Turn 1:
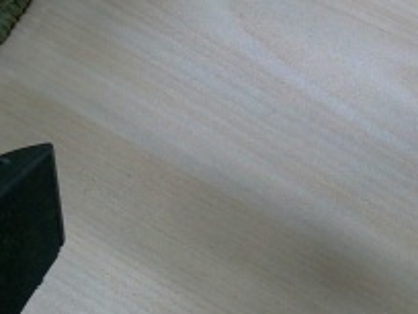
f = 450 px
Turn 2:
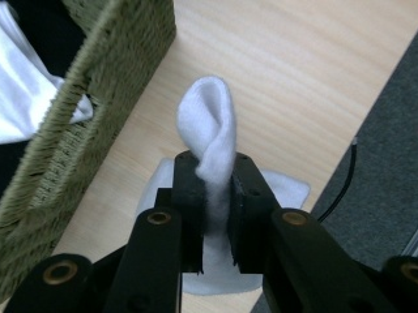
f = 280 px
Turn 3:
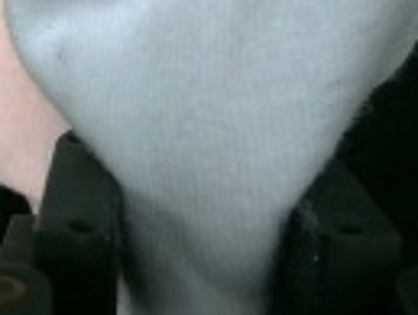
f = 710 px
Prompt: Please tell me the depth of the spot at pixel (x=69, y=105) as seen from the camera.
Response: 90 mm

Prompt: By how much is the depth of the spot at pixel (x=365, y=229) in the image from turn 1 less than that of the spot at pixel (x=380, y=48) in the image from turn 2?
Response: 117 mm

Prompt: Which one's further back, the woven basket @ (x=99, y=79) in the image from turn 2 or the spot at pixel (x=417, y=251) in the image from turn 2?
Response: The spot at pixel (x=417, y=251) in the image from turn 2

